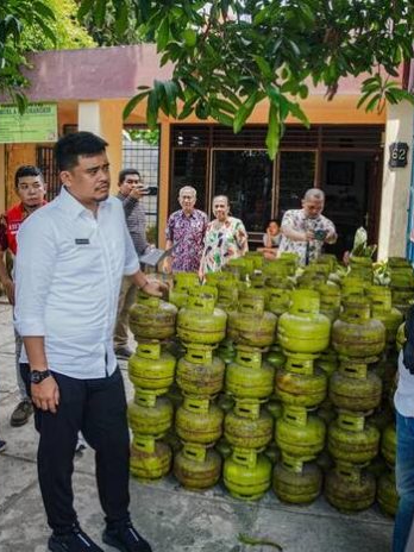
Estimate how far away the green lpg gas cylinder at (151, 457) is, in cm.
348.2
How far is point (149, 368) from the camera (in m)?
3.395
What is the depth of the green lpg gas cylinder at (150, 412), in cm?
343.2
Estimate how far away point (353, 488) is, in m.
3.229
